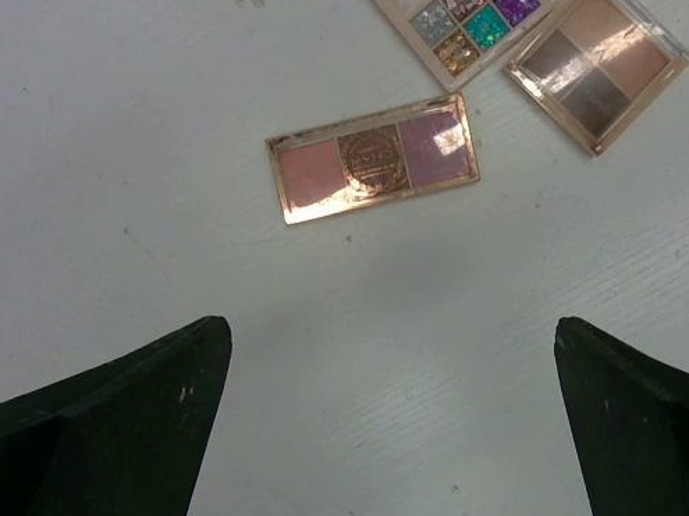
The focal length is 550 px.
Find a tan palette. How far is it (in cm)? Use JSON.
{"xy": [600, 57], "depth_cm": 27.4}
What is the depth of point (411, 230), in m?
0.291
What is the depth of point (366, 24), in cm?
27.9
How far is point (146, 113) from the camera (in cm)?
28.9
